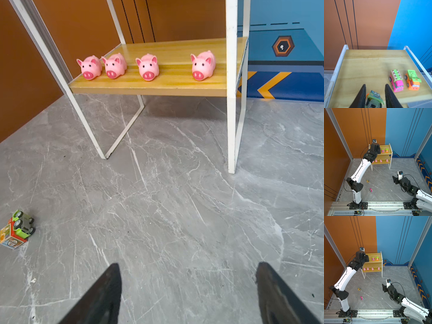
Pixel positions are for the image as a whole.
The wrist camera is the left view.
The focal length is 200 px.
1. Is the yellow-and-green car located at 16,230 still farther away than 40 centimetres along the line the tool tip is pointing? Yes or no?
No.
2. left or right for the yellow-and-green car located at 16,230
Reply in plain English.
The yellow-and-green car located at 16,230 lies to the gripper's left.
